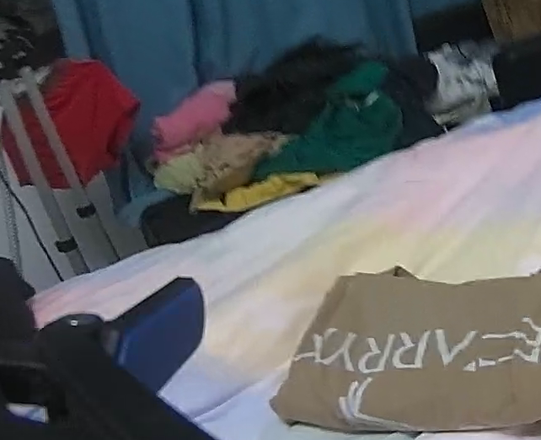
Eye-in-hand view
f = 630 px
farther object (point (294, 400) | point (275, 98)):
Point (275, 98)
point (436, 76) range from camera:
1.505 meters
closer to viewer point (178, 44) vs point (239, 281):
Point (239, 281)
lens-to-point (483, 230) distance:
0.645 meters
point (525, 261) depth:
0.572 meters
